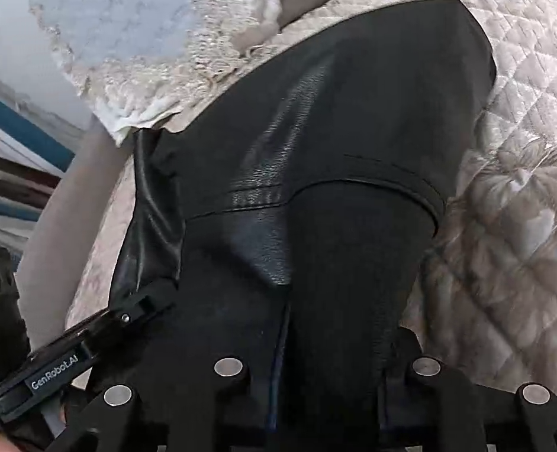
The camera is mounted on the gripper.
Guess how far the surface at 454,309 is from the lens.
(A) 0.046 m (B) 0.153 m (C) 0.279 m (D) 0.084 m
B
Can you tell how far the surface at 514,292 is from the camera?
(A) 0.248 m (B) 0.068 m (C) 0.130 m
C
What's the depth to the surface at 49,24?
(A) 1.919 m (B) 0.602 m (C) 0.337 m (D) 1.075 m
B
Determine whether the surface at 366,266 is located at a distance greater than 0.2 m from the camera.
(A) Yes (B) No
B
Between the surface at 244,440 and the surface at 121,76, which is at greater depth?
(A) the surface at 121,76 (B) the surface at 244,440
A
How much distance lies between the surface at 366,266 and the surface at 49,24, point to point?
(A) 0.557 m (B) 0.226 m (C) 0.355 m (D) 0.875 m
D
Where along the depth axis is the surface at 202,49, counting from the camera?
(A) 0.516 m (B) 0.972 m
A
